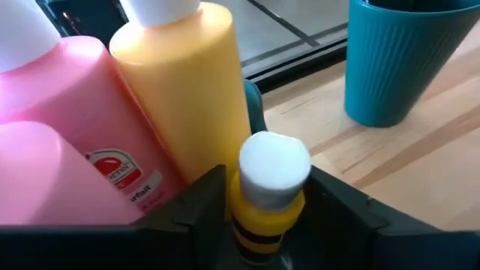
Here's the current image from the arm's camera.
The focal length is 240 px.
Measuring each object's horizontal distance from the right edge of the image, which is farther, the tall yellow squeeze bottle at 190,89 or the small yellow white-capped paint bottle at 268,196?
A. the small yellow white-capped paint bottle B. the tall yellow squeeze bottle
B

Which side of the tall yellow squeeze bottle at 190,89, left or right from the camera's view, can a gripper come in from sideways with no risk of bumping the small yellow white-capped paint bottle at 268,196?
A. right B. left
B

